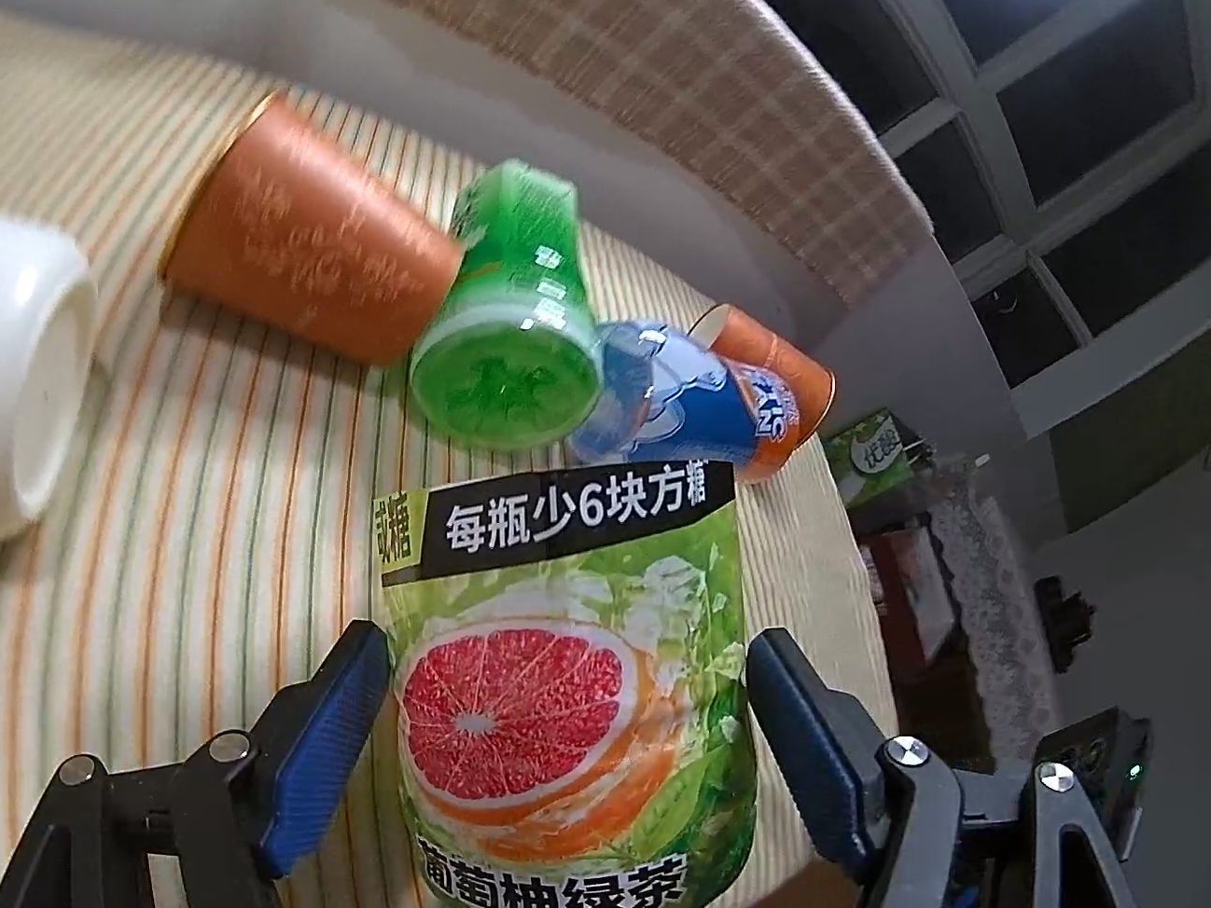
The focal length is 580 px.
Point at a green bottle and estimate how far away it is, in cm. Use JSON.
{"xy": [506, 371], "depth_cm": 17.9}
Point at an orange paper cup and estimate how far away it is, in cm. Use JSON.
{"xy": [288, 232], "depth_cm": 13.3}
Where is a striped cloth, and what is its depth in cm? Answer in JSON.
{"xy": [195, 564], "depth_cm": 13.0}
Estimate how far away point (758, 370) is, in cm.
27.6
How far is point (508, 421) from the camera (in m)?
0.20
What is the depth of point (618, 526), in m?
0.09
